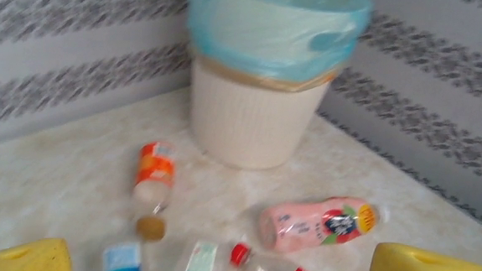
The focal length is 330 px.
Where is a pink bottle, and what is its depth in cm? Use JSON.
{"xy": [292, 226], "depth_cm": 44.3}
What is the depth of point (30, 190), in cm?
49.7
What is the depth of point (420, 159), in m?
0.70
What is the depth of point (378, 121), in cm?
74.3
